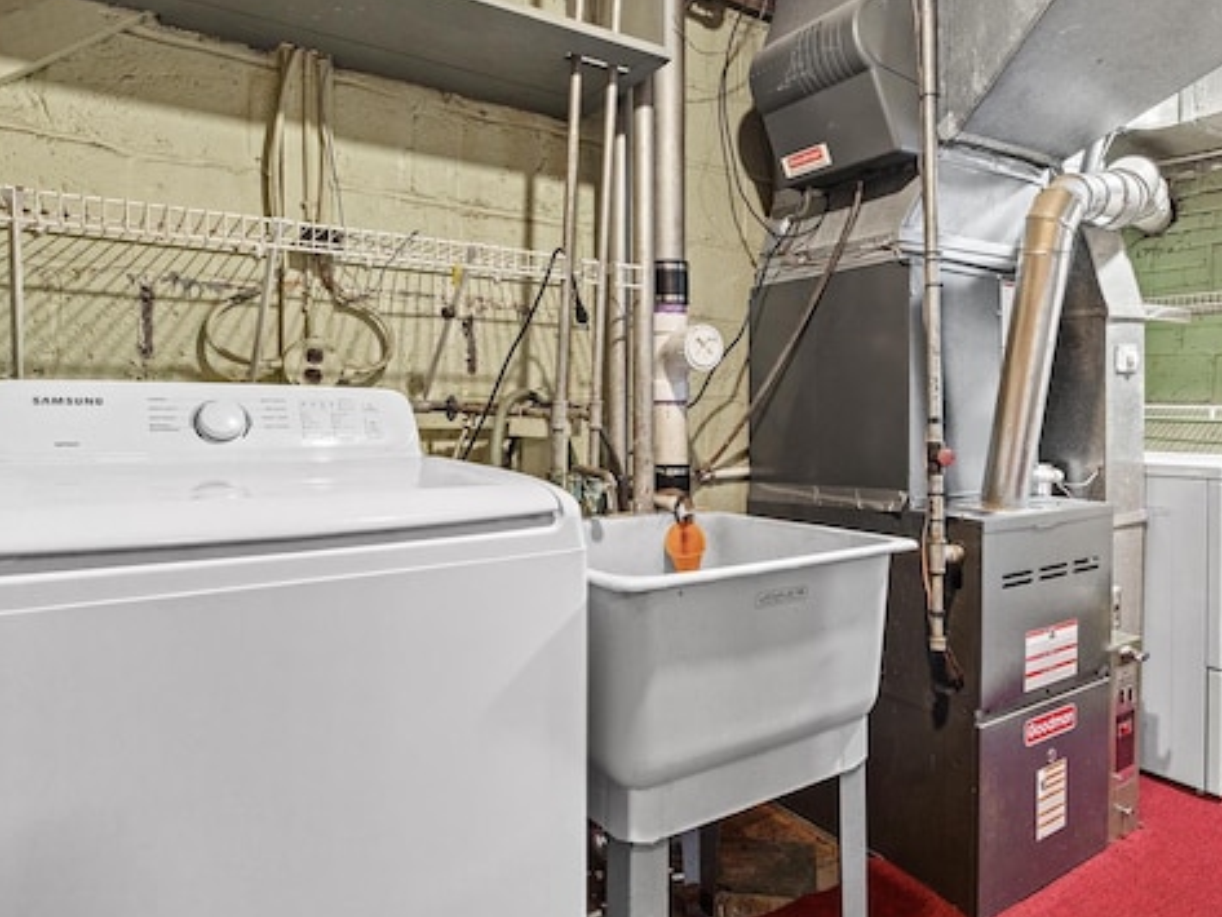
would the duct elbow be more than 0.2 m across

no

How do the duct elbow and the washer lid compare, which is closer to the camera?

washer lid

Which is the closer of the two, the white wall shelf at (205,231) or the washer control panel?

washer control panel

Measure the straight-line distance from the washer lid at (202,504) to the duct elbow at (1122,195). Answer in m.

1.70

